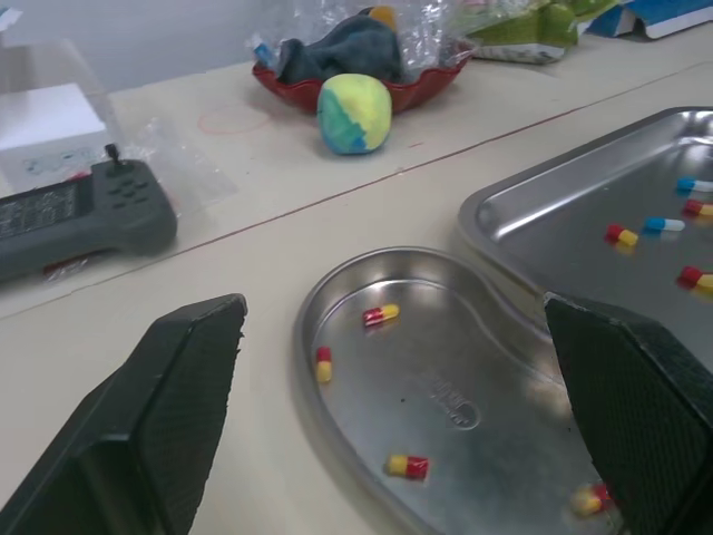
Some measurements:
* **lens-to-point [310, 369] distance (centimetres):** 20.0
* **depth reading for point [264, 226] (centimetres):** 32.0
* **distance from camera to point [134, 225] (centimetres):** 27.2
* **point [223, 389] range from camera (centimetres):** 8.7
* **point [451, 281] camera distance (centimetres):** 25.4
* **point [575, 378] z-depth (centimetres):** 8.8
